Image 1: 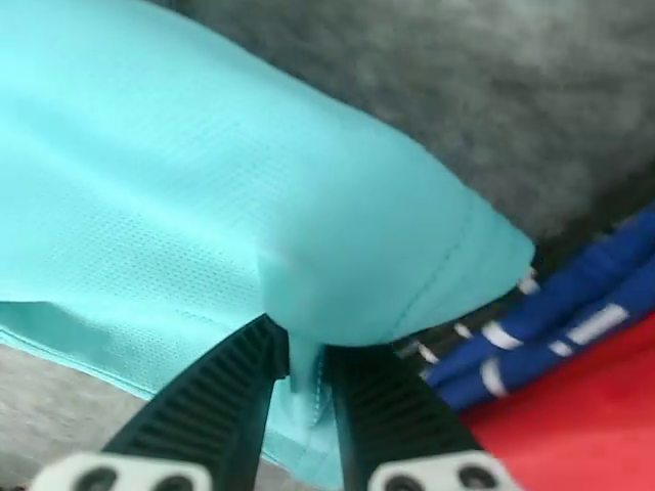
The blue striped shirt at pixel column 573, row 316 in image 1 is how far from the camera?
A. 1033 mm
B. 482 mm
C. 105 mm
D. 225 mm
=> C
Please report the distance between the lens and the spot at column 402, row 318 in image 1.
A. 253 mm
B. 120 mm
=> B
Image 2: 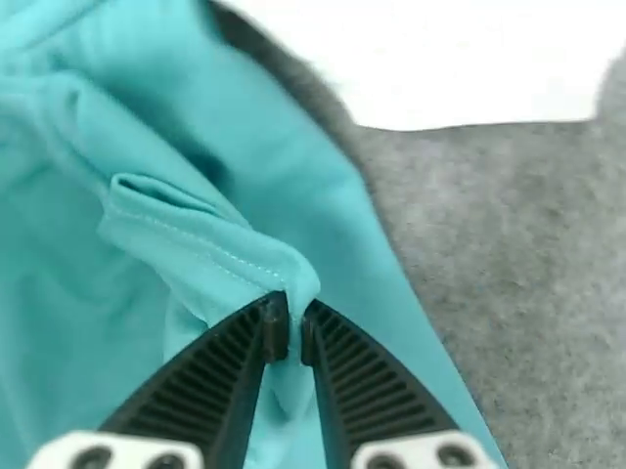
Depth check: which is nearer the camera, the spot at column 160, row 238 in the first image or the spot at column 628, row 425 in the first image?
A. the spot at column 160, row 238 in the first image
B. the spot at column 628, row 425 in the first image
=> B
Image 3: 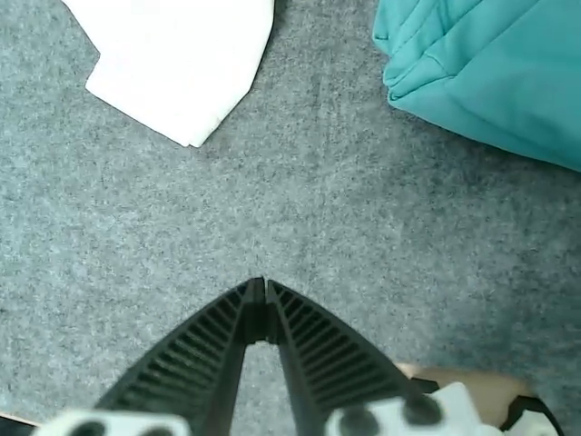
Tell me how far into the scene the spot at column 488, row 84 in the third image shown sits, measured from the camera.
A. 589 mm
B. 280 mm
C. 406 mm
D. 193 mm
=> D
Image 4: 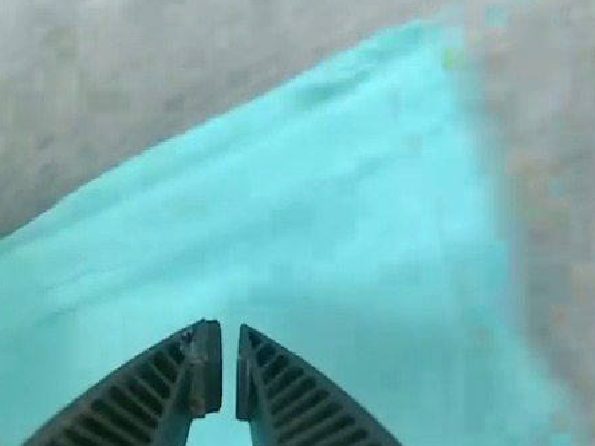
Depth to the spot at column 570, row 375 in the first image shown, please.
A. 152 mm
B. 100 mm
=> B
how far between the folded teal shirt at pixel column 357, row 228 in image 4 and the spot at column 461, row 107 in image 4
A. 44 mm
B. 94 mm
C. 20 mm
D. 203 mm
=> A
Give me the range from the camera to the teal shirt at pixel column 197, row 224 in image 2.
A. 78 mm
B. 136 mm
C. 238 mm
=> B
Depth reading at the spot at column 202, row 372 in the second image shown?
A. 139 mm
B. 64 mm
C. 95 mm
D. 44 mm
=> C
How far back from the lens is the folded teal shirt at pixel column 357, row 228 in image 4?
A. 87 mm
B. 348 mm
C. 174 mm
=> C
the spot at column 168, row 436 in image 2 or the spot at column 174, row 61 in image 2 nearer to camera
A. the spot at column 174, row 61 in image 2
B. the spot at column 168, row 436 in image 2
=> B
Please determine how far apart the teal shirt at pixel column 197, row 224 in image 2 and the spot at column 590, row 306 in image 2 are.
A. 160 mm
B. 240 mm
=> A
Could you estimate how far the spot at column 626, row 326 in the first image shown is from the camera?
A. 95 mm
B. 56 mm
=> A
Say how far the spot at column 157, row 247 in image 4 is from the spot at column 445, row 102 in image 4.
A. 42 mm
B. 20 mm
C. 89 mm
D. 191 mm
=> C
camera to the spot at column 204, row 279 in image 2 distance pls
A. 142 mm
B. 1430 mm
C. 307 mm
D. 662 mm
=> A
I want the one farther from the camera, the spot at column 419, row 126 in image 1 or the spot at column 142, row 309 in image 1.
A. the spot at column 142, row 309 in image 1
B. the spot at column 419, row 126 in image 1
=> A
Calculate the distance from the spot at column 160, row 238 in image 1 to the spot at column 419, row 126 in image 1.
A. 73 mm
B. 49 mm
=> A
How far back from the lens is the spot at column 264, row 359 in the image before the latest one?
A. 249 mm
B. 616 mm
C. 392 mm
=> A
